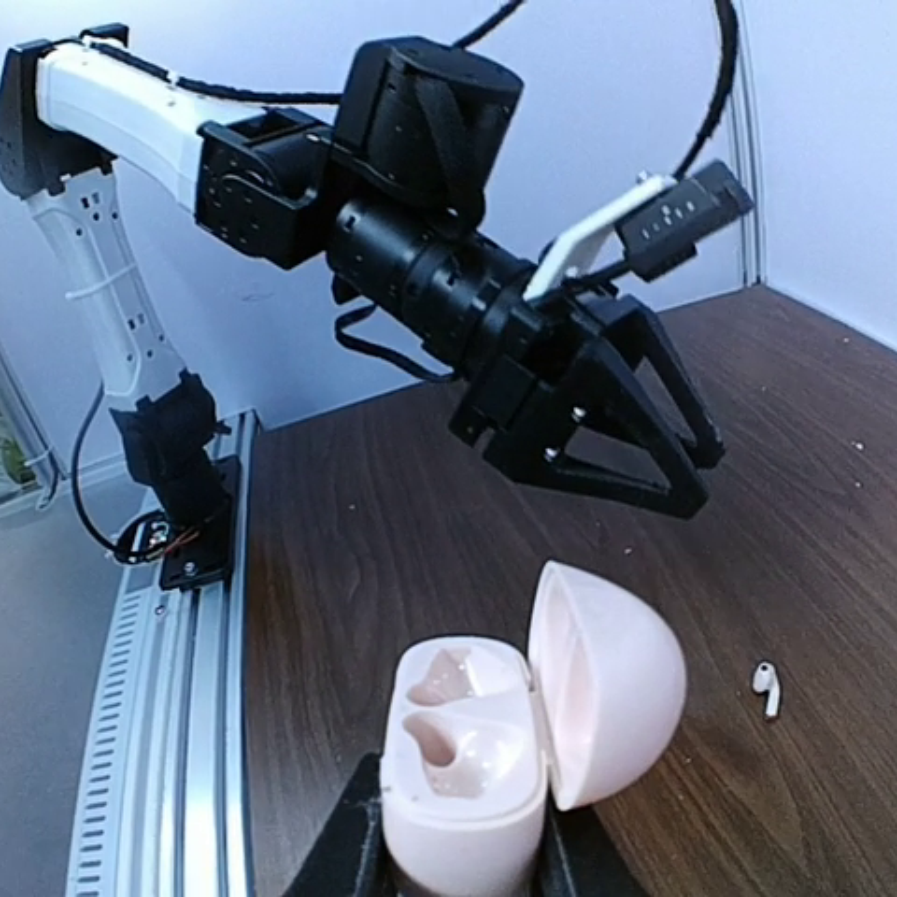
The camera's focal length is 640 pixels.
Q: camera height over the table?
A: It's 12.6 in up.
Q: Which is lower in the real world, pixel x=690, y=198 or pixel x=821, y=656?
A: It's pixel x=821, y=656.
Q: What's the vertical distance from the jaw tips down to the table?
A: I'd estimate 8.9 in.
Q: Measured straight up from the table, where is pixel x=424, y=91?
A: Its height is 12.6 in.
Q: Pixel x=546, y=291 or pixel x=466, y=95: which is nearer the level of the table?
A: Pixel x=546, y=291 is lower.
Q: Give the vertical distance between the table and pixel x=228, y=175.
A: Its height is 12.0 in.
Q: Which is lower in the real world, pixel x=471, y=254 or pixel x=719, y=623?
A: Pixel x=719, y=623 is lower.
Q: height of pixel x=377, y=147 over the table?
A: Its height is 11.8 in.
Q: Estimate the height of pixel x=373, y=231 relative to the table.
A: It's 10.3 in up.
